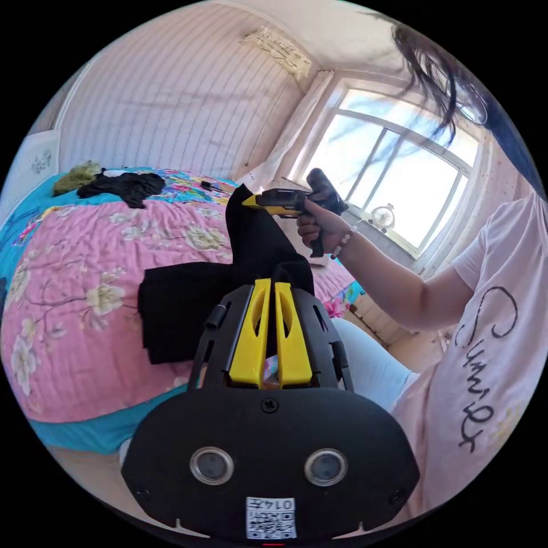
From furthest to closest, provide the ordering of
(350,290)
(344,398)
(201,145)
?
1. (201,145)
2. (350,290)
3. (344,398)

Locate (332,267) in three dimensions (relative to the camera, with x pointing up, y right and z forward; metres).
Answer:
(0.085, 0.407, 1.146)

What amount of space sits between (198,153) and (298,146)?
1.799 meters

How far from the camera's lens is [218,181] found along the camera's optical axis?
2018mm

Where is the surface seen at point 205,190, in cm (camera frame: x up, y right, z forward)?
(92.6, -75.8, 143.0)

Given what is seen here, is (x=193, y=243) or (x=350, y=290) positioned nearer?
(x=193, y=243)

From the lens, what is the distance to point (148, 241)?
54.3cm

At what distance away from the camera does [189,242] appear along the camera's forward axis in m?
0.681

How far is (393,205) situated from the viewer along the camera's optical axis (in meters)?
1.931

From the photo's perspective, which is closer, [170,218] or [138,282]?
[138,282]

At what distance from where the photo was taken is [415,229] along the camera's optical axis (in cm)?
176.5

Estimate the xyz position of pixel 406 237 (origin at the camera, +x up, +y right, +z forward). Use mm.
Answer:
(596, 1871, 1833)

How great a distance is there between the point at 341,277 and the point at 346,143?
282.5 centimetres

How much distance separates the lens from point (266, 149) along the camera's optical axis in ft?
8.239

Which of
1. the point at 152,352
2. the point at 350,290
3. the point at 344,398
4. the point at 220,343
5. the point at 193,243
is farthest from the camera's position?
the point at 350,290

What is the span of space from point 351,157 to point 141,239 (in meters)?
3.215

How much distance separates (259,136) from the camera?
87.50 inches

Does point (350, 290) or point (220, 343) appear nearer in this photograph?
point (220, 343)

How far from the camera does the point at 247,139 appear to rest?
2.160m

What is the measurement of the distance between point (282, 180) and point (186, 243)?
108.40 inches

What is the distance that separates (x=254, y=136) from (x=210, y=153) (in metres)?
0.877

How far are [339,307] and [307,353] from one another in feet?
3.112

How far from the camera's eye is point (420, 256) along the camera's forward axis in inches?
64.84
